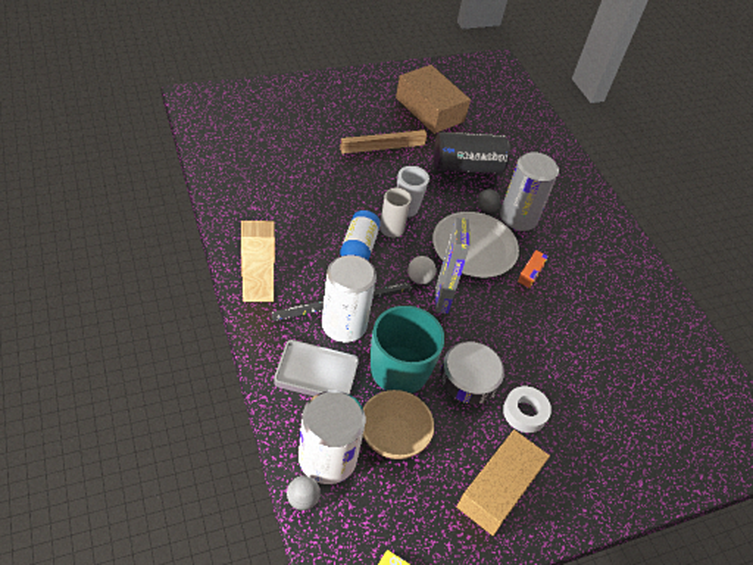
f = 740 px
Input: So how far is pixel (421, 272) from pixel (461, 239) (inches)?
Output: 5
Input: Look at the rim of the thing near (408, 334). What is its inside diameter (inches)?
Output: 3
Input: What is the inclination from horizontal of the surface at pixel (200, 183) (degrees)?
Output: 0
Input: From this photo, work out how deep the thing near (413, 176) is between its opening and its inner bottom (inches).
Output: 3
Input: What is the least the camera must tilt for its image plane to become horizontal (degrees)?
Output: 39
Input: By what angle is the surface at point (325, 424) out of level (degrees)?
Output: 0
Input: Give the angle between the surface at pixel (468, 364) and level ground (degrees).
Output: 0
